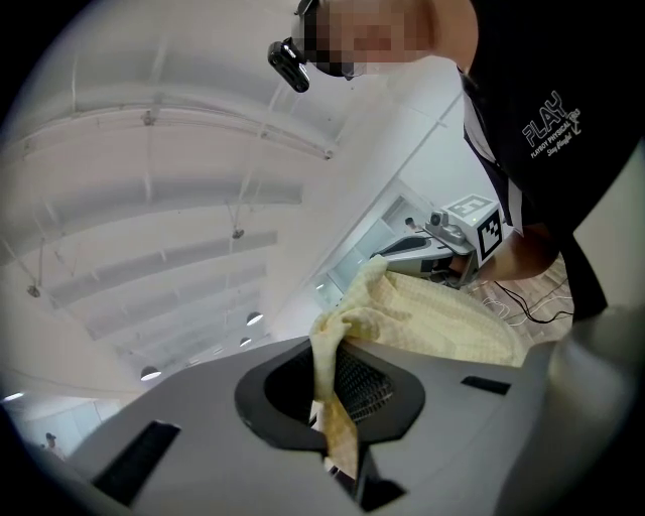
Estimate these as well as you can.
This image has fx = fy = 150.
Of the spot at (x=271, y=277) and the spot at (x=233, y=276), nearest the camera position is the spot at (x=233, y=276).
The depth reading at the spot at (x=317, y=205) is 3.4 m.
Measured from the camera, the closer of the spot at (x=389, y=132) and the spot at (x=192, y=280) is the spot at (x=389, y=132).
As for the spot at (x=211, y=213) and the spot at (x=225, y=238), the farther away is the spot at (x=225, y=238).
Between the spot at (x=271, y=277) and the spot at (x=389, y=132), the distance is 5.3 m.
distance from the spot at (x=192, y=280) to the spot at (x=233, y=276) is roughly 1.1 m
